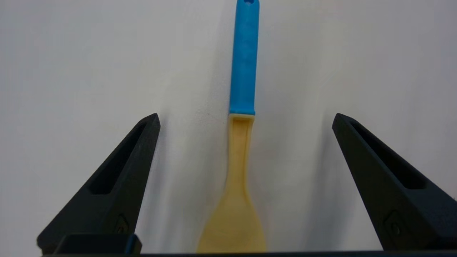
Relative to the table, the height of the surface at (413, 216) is 0.077 meters.
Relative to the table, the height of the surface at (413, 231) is 0.077 meters.
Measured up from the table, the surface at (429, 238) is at 0.082 meters.
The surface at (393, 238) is 0.068 meters above the table.
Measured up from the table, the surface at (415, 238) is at 0.077 meters.
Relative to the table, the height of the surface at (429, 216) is 0.081 meters.
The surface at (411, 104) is 0.000 meters above the table.
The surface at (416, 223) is 0.078 meters above the table.
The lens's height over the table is 0.143 meters.
